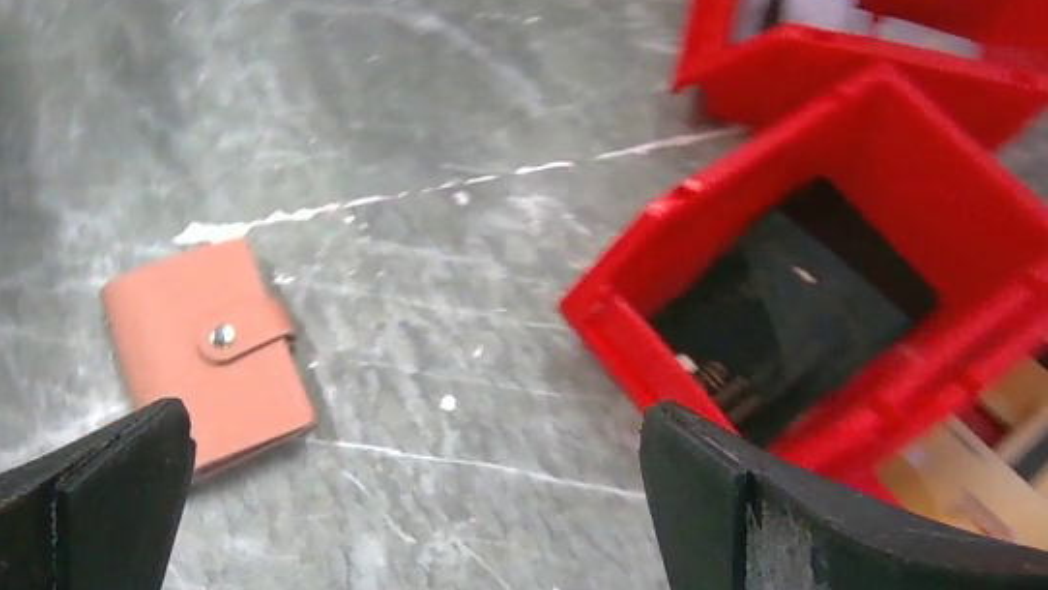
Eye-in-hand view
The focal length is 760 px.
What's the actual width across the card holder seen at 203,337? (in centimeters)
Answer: 7.9cm
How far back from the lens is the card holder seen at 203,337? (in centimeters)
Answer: 34.9cm
